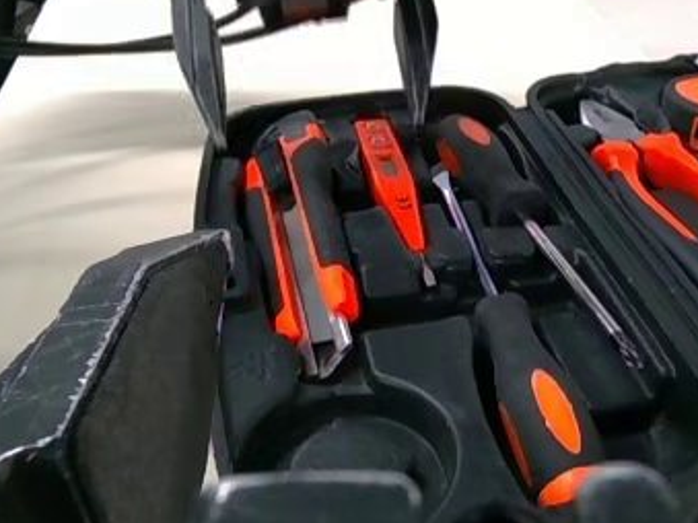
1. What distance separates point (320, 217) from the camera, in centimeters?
I'd estimate 30.7cm.
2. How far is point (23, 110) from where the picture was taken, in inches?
Somewhere near 17.7in.
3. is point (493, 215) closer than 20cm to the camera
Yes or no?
No.
